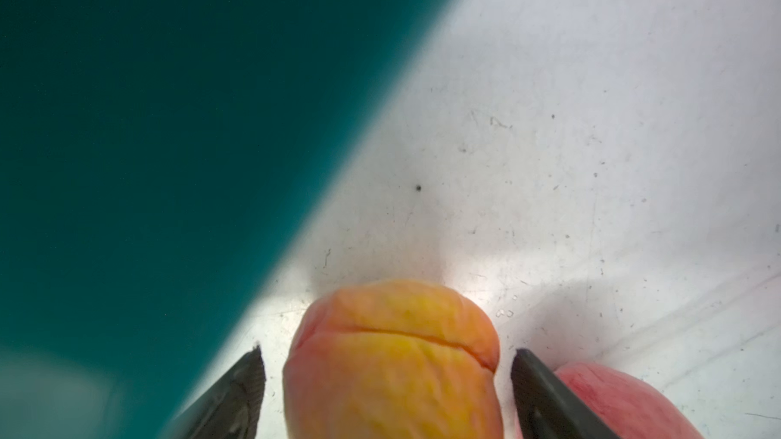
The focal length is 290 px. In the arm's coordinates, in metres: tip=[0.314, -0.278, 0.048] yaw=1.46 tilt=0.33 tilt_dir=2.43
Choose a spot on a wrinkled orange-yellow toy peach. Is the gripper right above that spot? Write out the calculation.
Wrinkled orange-yellow toy peach: pixel (394, 389)
Going straight down, the gripper lands at: (381, 361)
Gap right in the image ≈ -0.001 m
Gap up in the image ≈ 0.010 m, after correcting for the viewing angle (in raw pixels, the point is below the landing spot)
Image right, in the arm's axes = (cos(yaw), sin(yaw)) = (cos(1.46), sin(1.46)) = (0.111, 0.994)
Image up, in the arm's axes = (-sin(yaw), cos(yaw)) = (-0.994, 0.111)
Move = gap right × image right + gap up × image up = -0.001 × (0.111, 0.994) + 0.010 × (-0.994, 0.111) = (-0.010, 0.000) m
New position = tip + move = (0.314, -0.278) + (-0.010, 0.000) = (0.304, -0.278) m
Length of the move = √((-0.010)² + 0.000²) = 0.010 m
Lined up (within 0.02 m)? 0.010 < 0.02, so yes
